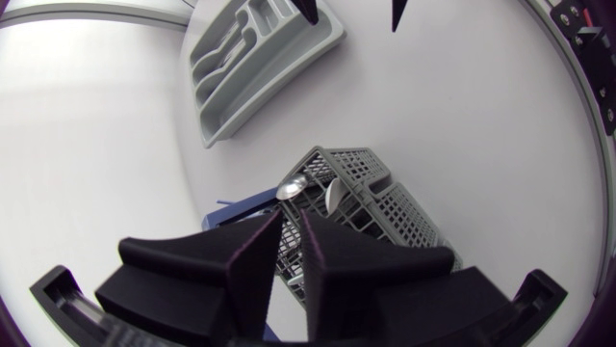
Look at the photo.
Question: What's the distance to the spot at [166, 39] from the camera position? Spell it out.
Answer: Eighty-five centimetres

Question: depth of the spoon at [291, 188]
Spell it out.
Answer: Eighteen centimetres

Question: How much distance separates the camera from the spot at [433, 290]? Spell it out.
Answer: Three centimetres

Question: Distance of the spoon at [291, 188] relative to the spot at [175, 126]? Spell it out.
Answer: Seventy-one centimetres

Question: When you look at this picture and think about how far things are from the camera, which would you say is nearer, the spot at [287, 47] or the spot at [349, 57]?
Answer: The spot at [349, 57]

